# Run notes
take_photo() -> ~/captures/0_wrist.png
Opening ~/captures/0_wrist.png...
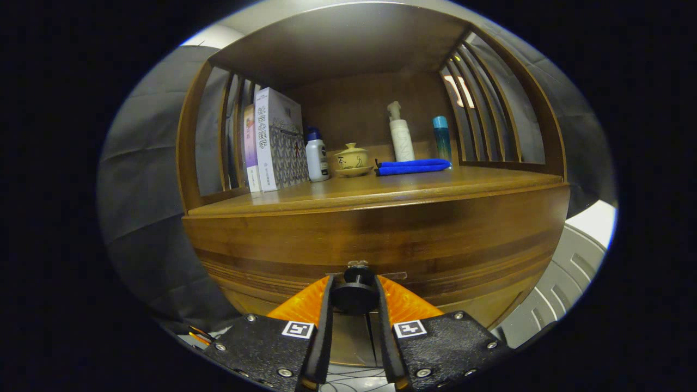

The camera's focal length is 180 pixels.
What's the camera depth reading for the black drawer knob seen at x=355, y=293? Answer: approx. 0.113 metres
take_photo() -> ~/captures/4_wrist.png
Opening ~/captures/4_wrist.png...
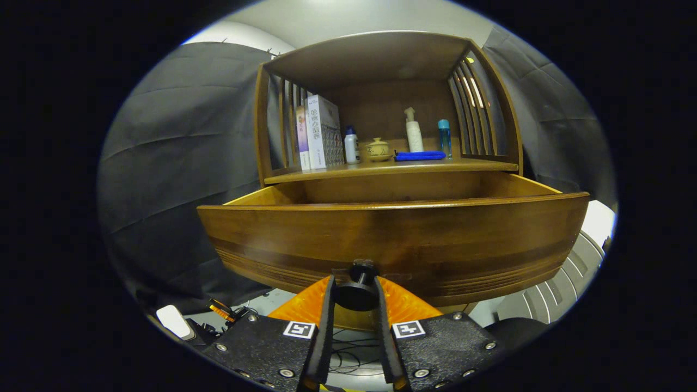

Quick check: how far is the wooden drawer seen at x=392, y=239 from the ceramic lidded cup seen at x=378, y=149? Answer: approx. 0.442 metres
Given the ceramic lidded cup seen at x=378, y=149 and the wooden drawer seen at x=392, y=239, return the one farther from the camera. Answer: the ceramic lidded cup
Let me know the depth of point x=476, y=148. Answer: approx. 0.421 metres
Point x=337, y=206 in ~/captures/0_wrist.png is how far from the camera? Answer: approx. 0.134 metres
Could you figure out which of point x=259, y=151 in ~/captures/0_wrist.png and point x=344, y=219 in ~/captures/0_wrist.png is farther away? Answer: point x=259, y=151 in ~/captures/0_wrist.png
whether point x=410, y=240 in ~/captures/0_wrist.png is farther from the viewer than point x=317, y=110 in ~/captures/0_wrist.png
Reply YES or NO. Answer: NO
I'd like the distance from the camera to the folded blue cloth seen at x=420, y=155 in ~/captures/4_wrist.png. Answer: approx. 0.453 metres
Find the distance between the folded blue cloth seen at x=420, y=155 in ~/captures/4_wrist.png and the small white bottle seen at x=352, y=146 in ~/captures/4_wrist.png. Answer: approx. 0.207 metres
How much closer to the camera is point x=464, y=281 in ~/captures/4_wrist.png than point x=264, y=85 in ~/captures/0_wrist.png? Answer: 0.249 metres
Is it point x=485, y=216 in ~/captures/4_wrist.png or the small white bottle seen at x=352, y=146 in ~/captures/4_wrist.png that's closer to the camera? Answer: point x=485, y=216 in ~/captures/4_wrist.png
